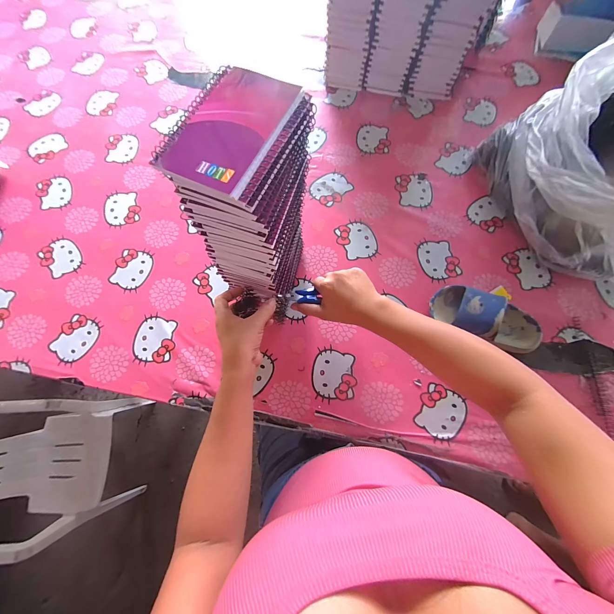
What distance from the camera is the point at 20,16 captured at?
2.420 feet

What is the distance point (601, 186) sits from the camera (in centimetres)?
35.6

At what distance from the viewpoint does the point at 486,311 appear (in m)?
0.413

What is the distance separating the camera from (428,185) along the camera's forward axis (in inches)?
21.54

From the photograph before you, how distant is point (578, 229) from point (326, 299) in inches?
16.09

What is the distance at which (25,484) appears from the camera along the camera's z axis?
91.3 cm

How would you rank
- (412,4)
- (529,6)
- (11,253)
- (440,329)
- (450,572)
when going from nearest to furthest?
(450,572)
(440,329)
(412,4)
(11,253)
(529,6)

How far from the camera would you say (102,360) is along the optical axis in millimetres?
458

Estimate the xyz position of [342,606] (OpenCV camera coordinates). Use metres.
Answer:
(0.021, 0.178, 0.157)

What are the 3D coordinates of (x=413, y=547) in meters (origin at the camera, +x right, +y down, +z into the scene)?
(0.071, 0.162, 0.178)

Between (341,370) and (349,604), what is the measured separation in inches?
11.71

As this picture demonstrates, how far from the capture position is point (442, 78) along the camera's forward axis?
0.577 m

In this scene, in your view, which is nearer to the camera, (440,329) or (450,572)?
(450,572)

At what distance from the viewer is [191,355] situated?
45.7cm

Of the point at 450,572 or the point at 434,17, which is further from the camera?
the point at 434,17

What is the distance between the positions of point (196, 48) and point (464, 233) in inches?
31.94

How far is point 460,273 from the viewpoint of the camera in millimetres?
491

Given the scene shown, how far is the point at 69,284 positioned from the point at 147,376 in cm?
24.7

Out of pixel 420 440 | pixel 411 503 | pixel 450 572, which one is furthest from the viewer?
pixel 420 440

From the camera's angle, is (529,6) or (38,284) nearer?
(38,284)

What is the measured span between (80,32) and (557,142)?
112.6 cm

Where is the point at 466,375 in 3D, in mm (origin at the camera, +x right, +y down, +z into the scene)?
(186, 80, 309)

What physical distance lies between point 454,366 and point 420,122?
57.4 centimetres
